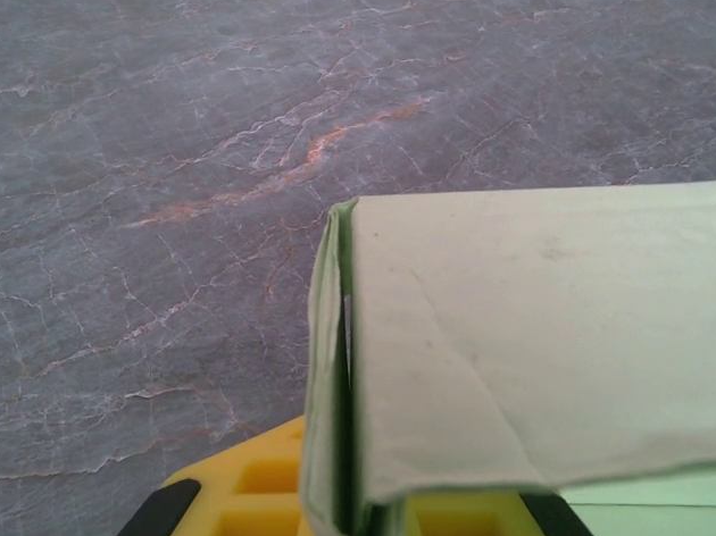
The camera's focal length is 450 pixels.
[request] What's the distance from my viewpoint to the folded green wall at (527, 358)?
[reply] Roughly 76 millimetres
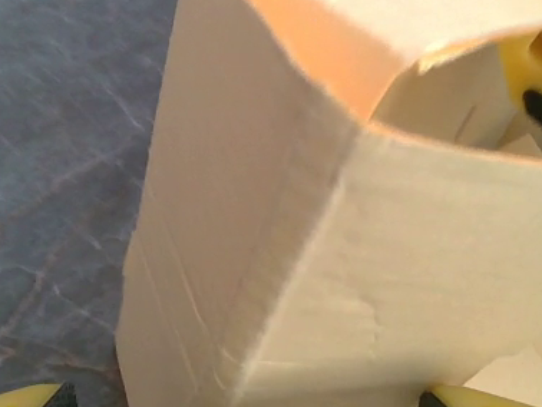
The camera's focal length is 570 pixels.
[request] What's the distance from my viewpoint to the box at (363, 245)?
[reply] Roughly 63 millimetres
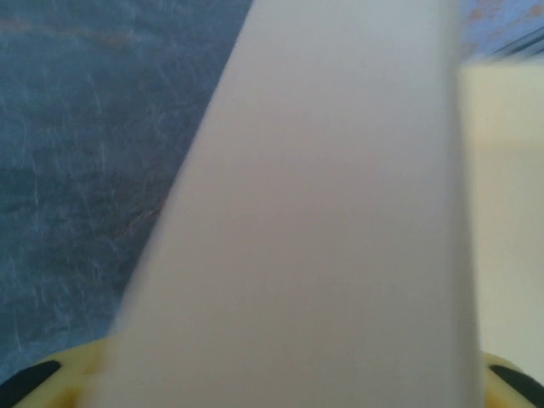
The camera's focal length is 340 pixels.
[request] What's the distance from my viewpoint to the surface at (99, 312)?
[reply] Roughly 152 millimetres
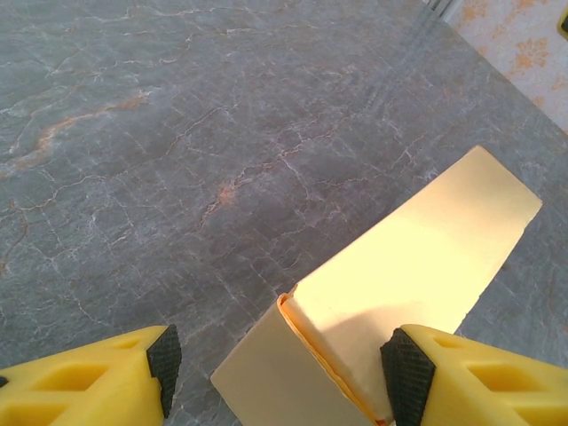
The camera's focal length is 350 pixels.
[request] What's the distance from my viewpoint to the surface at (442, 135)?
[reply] Roughly 384 millimetres
